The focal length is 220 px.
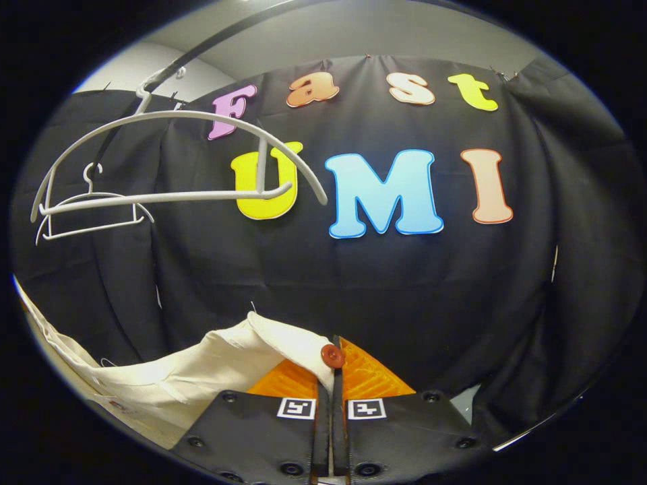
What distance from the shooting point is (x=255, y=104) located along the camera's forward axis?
0.74 meters

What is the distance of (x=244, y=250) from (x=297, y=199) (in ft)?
0.99

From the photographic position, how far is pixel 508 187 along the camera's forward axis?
558 mm

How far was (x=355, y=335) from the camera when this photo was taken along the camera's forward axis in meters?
0.73

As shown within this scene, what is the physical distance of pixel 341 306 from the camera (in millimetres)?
728

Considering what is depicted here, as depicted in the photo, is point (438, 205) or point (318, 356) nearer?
point (318, 356)

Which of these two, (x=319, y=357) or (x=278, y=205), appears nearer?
(x=319, y=357)

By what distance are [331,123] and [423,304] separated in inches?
31.69

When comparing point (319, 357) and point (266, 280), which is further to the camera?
point (266, 280)

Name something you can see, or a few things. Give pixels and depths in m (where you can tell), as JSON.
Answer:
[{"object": "large white hanger", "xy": [168, 162]}, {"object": "red button", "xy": [331, 355], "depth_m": 0.103}]

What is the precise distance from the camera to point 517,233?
563 mm

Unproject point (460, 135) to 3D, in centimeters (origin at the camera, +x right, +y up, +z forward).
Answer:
(50.2, 46.0, 58.6)

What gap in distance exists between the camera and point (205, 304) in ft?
2.73

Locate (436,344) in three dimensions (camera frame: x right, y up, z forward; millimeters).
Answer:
(450, -464, 689)

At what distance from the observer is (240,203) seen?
2.524ft

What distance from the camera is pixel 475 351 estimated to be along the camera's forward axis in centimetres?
67.2

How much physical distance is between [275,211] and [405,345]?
0.76 meters

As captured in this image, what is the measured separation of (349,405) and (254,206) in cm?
77.8
